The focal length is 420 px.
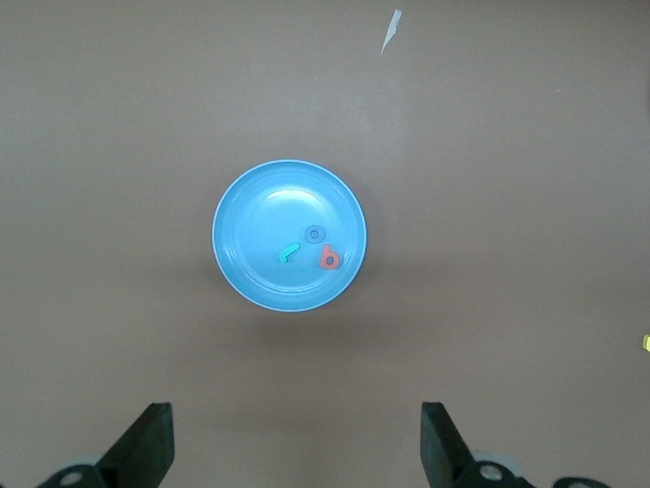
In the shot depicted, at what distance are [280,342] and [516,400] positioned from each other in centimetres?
35.2

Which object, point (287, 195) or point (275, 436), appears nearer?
point (287, 195)

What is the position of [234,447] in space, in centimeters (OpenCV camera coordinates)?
(-13.3, 29.8, 60.9)

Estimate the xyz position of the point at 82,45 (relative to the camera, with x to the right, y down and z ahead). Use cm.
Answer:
(-30.5, -25.0, 53.0)

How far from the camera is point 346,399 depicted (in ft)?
1.967

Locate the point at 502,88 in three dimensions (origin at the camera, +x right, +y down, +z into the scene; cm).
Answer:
(22.8, -20.0, 54.2)

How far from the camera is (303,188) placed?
0.550m

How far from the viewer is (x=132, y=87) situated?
0.538 metres

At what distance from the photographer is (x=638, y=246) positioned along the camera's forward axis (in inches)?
22.55

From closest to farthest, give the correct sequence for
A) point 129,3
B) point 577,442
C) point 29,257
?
point 129,3 < point 29,257 < point 577,442

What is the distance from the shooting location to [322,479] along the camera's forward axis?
61.8 centimetres

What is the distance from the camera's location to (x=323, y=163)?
0.554m

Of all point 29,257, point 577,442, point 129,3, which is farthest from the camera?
point 577,442

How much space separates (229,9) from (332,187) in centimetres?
25.4

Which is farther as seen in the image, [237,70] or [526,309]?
[526,309]

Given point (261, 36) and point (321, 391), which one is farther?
point (321, 391)

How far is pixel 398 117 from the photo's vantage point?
0.546 m

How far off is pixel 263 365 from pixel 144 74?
41.7cm

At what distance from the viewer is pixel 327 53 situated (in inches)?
21.02

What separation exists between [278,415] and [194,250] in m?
0.266

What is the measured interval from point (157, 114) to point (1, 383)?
0.443m

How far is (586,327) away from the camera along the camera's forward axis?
1.931 feet

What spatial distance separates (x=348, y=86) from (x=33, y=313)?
0.529 meters
